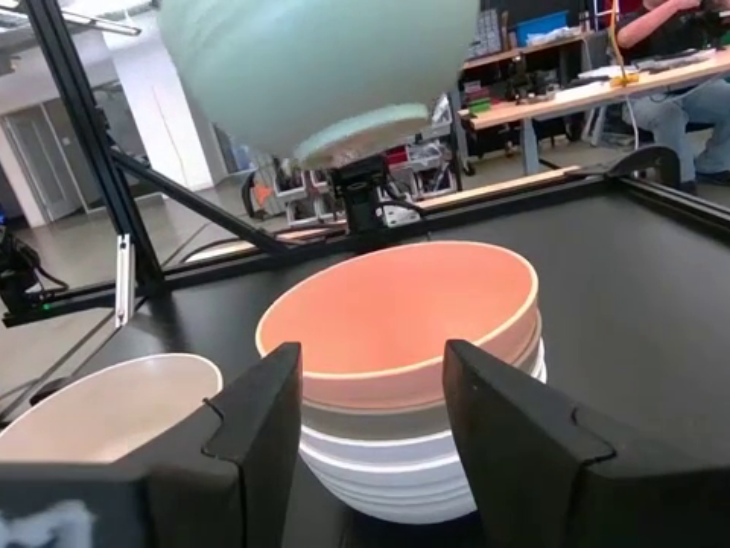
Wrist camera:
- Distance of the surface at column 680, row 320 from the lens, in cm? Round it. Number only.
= 42
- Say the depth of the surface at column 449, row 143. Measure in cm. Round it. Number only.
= 260
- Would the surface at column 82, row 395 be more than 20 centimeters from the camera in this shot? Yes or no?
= yes
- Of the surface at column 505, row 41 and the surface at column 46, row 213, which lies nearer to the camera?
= surface at column 505, row 41
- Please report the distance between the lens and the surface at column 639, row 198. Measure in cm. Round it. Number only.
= 69
